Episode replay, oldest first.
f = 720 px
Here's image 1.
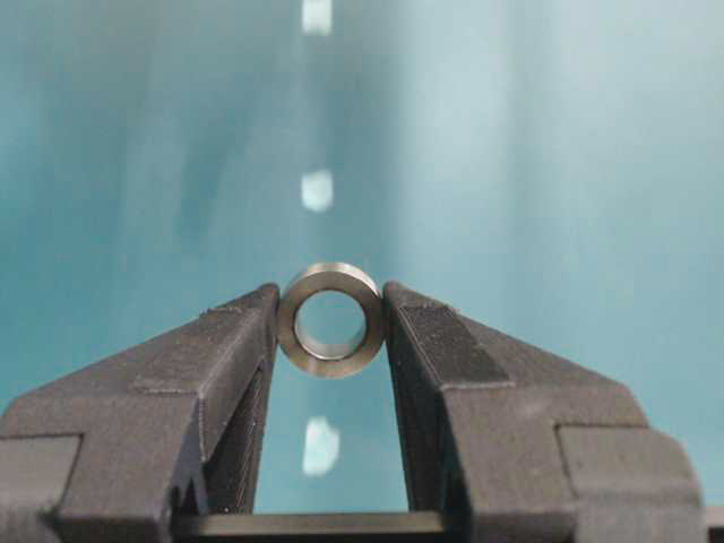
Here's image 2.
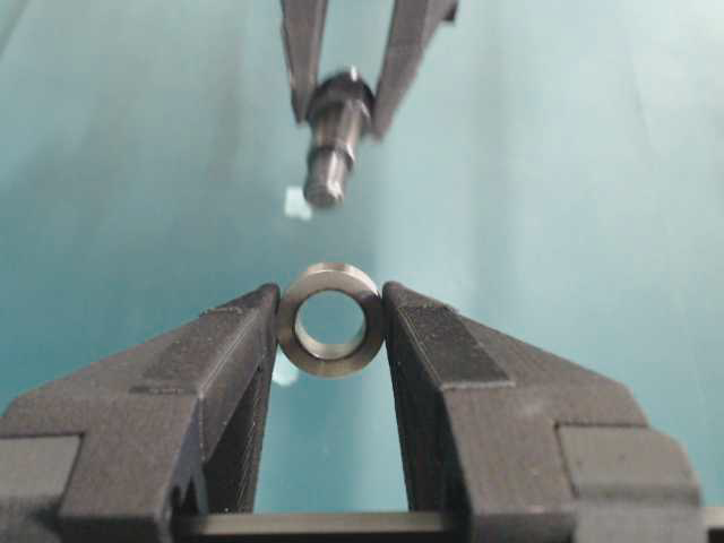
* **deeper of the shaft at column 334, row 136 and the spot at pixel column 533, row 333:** The spot at pixel column 533, row 333
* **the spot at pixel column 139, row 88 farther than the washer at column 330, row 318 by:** 3.6 centimetres
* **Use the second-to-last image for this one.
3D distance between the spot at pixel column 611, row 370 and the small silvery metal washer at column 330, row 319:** 8.7 centimetres
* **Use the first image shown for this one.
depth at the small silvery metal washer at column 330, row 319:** 21.9 centimetres
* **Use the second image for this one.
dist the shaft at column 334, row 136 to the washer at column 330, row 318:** 8.5 centimetres
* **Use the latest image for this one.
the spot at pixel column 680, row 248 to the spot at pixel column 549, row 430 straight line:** 21.4 centimetres
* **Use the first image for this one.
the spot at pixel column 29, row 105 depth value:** 23.6 centimetres
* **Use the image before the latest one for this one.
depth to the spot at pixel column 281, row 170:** 23.4 centimetres
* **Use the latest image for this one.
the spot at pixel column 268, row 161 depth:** 24.7 centimetres
